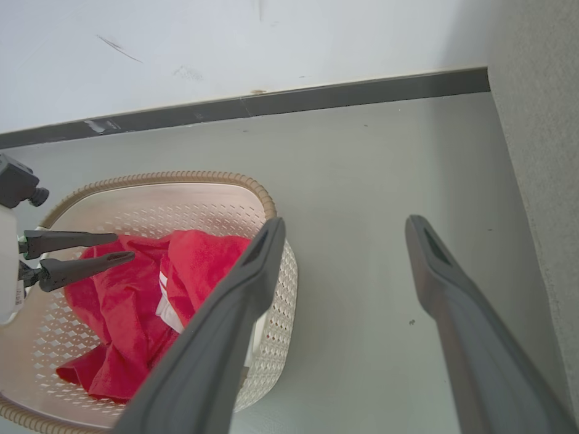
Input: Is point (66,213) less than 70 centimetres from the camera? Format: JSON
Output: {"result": true}
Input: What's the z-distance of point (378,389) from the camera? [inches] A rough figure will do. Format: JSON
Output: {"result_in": 12}
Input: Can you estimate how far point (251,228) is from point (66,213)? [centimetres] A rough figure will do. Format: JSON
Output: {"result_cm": 21}
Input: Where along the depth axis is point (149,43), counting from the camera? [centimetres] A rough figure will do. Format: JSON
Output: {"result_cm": 48}
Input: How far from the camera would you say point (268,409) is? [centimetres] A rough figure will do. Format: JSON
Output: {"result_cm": 35}
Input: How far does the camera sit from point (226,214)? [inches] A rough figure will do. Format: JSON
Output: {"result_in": 14}
